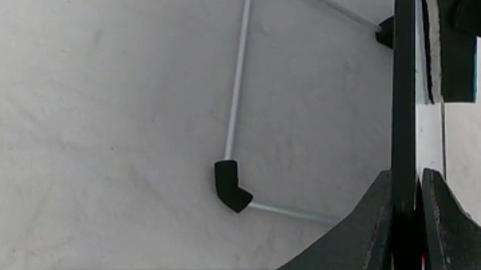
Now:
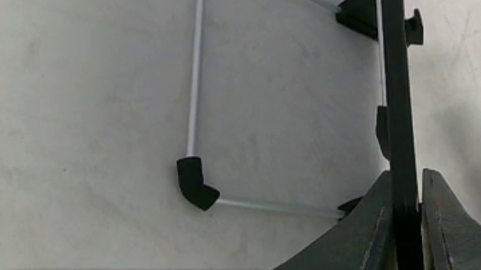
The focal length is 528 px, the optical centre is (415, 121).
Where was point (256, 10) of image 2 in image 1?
[303, 23]
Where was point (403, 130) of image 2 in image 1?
moved
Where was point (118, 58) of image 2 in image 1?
[171, 53]
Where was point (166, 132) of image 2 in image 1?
[208, 126]
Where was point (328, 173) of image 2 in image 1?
[360, 182]
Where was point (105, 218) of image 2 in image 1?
[143, 197]
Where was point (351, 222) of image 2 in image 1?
on the gripper
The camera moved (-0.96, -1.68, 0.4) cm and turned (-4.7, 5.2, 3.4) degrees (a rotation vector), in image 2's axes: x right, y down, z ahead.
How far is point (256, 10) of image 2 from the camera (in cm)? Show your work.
Same point in image 1: (303, 23)
Lens distortion: small
With the camera's turn undone = (303, 23) rotated by (4.7, -5.2, -3.4) degrees = (242, -17)
Parallax in y = -17 − 10 = -27 px
Pixels from centre = -17 − 121 = -138 px
Depth = (focal length × move down − pixels from centre × move ahead) ÷ parallax = (528 × (-1.68) − (-138) × 0.4) ÷ (-27) = (-887.04 − (-55.2)) ÷ (-27) = -831.84 ÷ (-27) = 30.8 cm
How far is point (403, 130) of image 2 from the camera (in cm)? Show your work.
Same point in image 1: it moved, so can't triangulate
Estimated depth ≈ 12.2 cm
